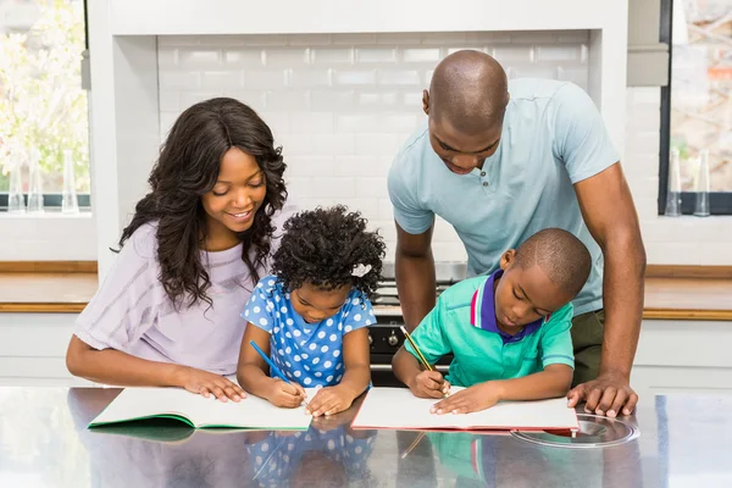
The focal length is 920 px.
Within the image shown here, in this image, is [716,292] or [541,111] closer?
[541,111]

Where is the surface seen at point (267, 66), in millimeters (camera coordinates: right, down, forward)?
(-397, -718, 3703)

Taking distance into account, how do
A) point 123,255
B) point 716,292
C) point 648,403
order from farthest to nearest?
1. point 716,292
2. point 123,255
3. point 648,403

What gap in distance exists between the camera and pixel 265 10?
3.22m

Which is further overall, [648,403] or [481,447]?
[648,403]

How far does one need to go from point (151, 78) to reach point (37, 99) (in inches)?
29.9

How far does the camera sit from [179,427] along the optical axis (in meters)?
1.61

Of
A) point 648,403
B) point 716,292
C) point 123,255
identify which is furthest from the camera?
point 716,292

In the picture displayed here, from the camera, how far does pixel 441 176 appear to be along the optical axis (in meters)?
2.12

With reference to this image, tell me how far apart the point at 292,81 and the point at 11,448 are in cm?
242

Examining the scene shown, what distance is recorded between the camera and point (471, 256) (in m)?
2.32

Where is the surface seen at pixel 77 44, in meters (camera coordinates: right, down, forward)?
(-1.29, -0.89, 4.09)

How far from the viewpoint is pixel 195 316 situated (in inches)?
83.5

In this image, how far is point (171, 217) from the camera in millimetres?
2049

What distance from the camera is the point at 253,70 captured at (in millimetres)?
3707

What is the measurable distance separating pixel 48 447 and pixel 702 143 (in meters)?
3.15

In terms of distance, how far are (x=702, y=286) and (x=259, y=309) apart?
2.19m

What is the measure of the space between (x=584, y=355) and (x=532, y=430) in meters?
0.66

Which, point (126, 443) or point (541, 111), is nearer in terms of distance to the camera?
point (126, 443)

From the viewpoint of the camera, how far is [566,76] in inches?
142

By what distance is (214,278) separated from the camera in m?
2.12

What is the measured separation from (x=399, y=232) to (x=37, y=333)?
163 centimetres

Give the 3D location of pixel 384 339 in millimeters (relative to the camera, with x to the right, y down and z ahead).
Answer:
(62, 312, 2982)
